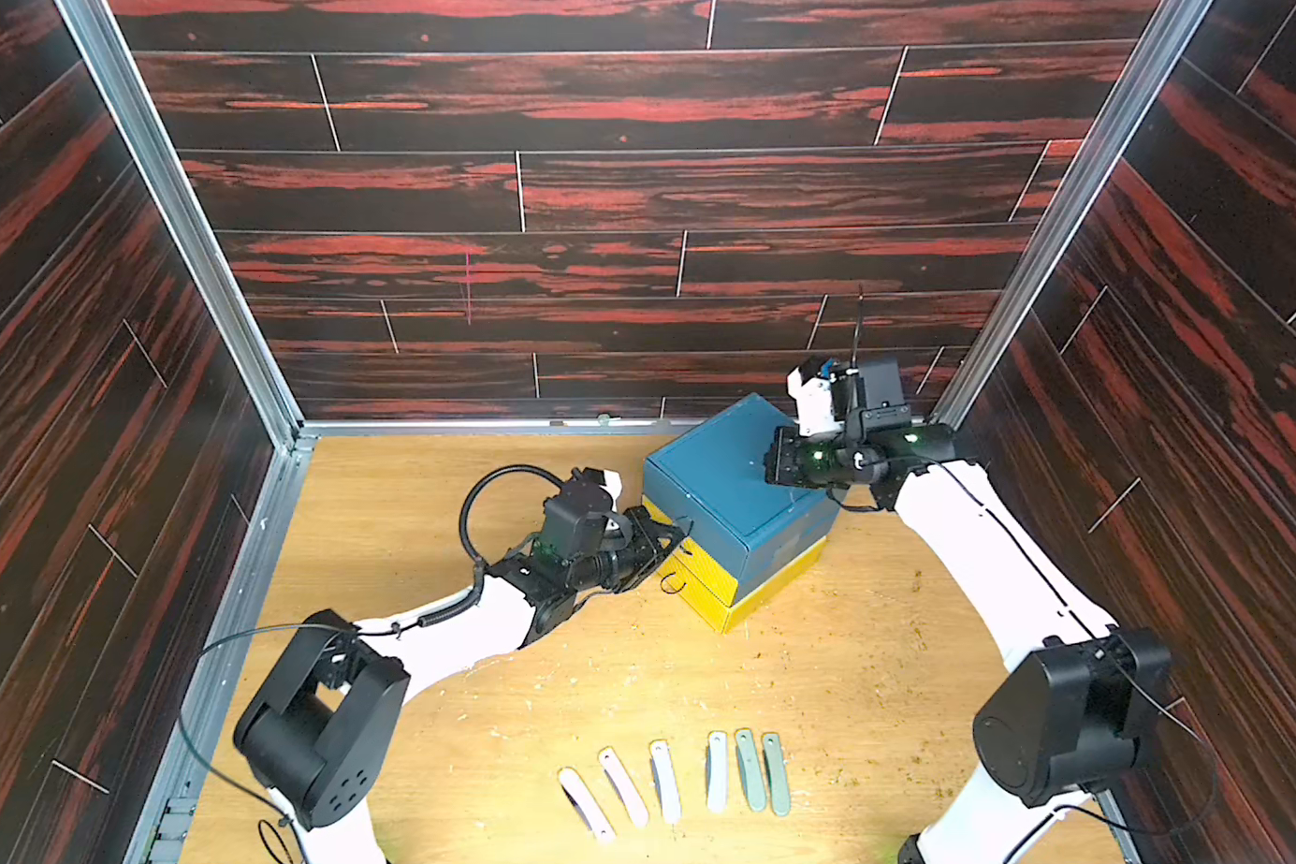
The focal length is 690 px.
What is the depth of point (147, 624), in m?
0.882
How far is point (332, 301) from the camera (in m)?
1.061
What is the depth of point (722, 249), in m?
0.977
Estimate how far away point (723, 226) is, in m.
0.950
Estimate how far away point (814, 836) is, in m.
0.815
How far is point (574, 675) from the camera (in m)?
0.939
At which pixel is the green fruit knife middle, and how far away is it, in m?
(747, 759), 0.859 m
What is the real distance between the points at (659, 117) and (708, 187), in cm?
11.6
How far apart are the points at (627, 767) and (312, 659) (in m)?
0.497
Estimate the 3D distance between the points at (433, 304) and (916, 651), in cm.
87.0
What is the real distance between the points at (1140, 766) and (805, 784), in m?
0.415
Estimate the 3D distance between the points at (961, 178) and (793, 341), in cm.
31.0
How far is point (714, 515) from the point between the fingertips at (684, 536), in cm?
5.0
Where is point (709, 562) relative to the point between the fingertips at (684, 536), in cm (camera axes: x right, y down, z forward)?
3.6, 3.4, 2.3
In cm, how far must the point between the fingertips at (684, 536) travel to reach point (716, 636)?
19.7
